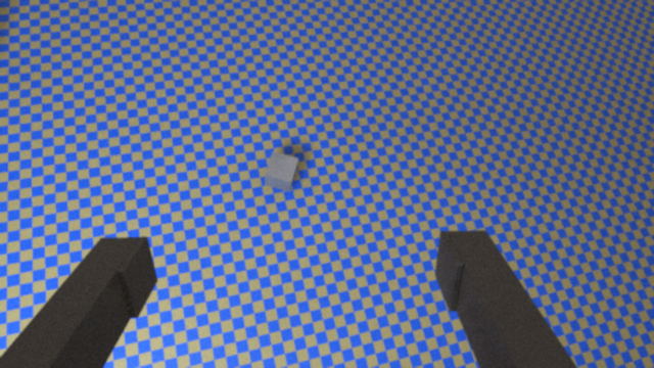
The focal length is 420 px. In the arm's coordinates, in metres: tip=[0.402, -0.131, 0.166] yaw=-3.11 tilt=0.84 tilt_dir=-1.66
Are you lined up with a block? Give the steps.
Block: pixel (281, 171)
Going straight down, the gripper lands at: (277, 310)
Offset right in the picture ≈ 0.000 m
Offset up in the picture ≈ 0.119 m
Picture right, in the arm's axes = (cos(yaw), sin(yaw)) = (cos(-3.11), sin(-3.11)) = (-1.000, -0.032)
Picture up, in the arm's axes = (-sin(yaw), cos(yaw)) = (0.032, -1.000)
Move = offset right × picture right + offset up × picture up = 0.000 × (-1.000, -0.032) + 0.119 × (0.032, -1.000) = (0.004, -0.119) m
Goal = tip + move = (0.402, -0.131) + (0.004, -0.119) = (0.406, -0.250) m
Length of the move = √(0.004² + (-0.119)²) = 0.119 m
Lined up (within 0.02 m)? 0.119 ≥ 0.02, so no
